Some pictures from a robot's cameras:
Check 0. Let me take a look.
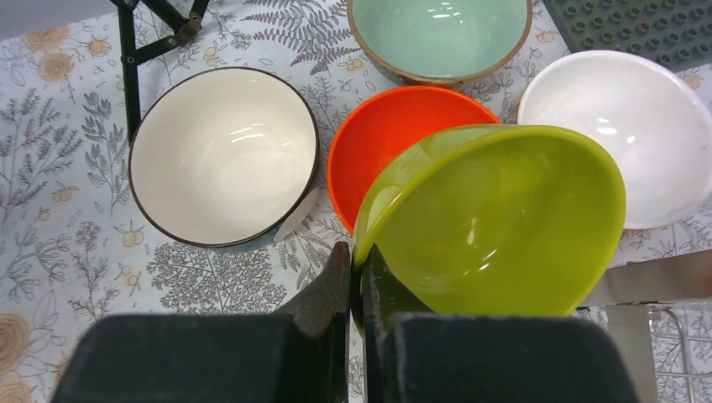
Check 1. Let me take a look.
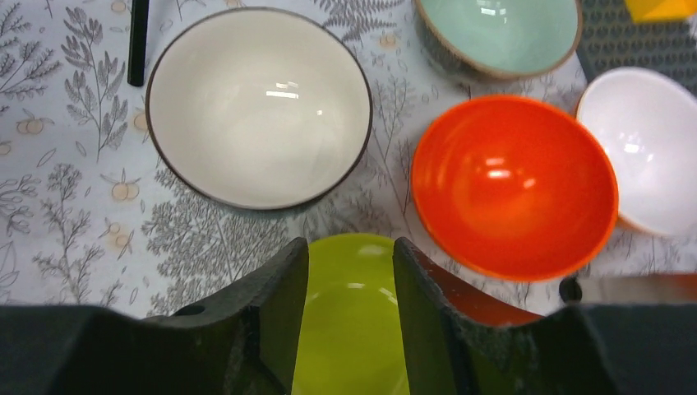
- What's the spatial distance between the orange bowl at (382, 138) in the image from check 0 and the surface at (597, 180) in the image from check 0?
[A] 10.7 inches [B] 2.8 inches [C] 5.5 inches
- [C]
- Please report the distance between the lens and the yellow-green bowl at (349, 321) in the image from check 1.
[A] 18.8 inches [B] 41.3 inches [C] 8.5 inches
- [C]
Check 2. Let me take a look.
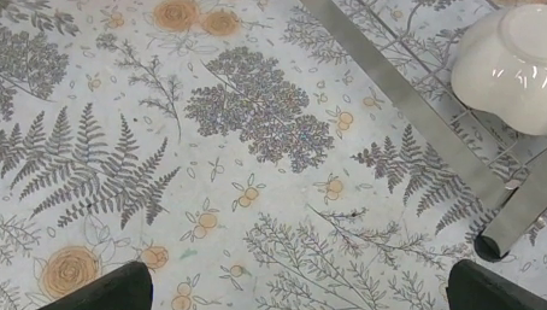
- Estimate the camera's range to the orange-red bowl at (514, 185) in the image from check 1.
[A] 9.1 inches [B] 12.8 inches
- [A]
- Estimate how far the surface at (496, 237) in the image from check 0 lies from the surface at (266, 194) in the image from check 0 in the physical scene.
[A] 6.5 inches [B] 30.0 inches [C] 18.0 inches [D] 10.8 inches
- [A]
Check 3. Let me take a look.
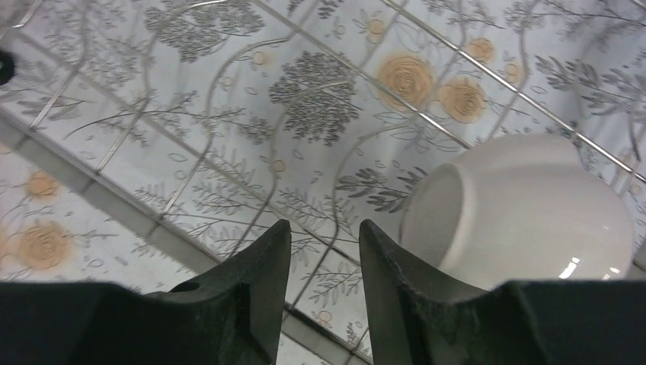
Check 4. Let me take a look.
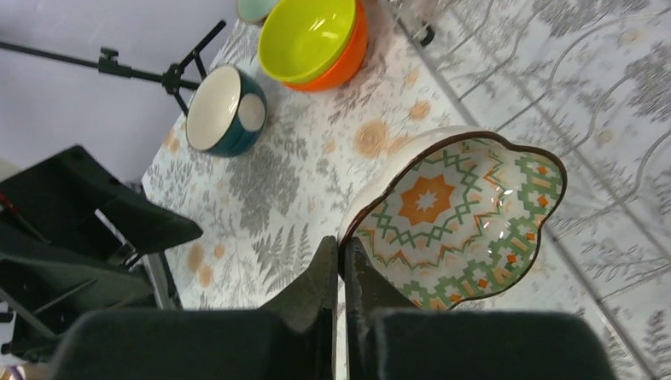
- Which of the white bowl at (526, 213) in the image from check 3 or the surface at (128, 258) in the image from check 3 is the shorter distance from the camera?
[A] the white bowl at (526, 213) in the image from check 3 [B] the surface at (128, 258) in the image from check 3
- [A]
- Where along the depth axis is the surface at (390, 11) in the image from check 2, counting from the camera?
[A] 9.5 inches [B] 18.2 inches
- [B]
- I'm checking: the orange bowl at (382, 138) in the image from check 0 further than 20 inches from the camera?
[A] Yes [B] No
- [B]
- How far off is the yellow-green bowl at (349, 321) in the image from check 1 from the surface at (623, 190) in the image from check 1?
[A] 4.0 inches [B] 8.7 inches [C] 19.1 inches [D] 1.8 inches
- [B]
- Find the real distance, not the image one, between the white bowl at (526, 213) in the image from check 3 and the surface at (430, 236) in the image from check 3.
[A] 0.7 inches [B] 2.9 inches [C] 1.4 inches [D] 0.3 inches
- [C]
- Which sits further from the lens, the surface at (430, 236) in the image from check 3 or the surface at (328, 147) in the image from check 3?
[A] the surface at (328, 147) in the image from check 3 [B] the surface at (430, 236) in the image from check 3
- [A]
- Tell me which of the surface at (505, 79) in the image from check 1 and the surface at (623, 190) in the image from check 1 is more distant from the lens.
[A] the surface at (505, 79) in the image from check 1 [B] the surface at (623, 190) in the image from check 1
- [B]
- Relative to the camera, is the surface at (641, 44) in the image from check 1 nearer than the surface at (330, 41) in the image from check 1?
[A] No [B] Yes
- [A]
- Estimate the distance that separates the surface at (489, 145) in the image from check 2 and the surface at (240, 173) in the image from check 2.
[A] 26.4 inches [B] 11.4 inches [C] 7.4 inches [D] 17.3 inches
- [C]
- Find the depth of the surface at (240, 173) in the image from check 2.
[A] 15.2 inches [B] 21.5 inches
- [A]
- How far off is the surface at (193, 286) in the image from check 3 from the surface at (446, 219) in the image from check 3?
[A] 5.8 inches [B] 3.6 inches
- [B]
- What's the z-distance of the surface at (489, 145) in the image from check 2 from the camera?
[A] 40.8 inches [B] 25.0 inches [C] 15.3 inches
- [C]
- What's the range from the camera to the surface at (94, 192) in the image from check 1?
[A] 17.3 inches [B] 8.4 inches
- [B]
